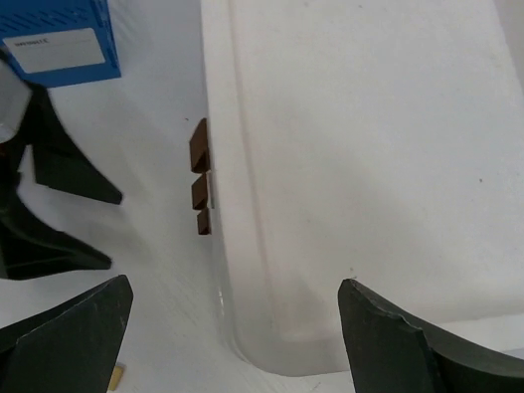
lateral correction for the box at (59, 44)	left
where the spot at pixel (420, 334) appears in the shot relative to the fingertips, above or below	below
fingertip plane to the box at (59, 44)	13 in
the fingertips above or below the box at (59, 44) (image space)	below
